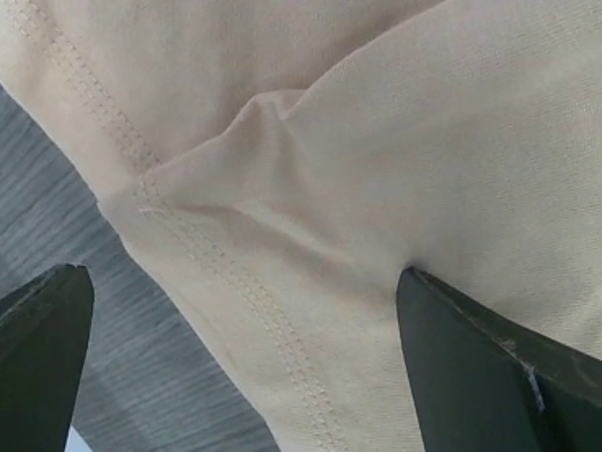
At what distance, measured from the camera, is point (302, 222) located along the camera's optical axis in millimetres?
160

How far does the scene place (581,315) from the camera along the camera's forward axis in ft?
0.47

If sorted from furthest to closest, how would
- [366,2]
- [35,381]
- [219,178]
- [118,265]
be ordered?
[118,265] → [219,178] → [366,2] → [35,381]

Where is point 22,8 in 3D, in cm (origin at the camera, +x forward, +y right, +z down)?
(15.8, -7.2, -5.6)

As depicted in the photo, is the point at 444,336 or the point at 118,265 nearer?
the point at 444,336

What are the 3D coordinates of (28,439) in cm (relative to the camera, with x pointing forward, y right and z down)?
(10.7, -4.7, 3.7)

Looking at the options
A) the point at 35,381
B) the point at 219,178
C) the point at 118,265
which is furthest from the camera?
the point at 118,265

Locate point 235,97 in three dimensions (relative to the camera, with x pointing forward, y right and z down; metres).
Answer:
(0.151, -0.016, -0.031)

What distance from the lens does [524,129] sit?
0.13m

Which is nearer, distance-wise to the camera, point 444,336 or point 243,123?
point 444,336

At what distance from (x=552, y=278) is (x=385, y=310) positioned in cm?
4.1

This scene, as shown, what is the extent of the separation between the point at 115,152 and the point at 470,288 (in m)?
0.10

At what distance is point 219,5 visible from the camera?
143 millimetres

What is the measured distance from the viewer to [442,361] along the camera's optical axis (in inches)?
4.70

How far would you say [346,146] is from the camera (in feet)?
0.47

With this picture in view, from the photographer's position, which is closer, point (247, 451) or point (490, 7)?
point (490, 7)

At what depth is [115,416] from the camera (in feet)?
0.73

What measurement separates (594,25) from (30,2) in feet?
0.43

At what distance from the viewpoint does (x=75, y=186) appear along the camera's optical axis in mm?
182

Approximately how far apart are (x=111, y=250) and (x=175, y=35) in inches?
2.77

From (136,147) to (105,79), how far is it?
0.02m

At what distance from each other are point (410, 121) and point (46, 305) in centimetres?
8.1

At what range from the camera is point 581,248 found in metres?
0.14
